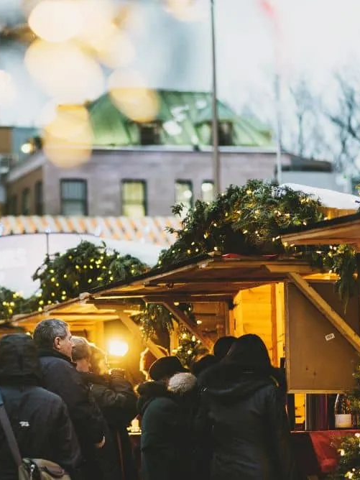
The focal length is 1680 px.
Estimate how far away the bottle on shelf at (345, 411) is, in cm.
1435.9
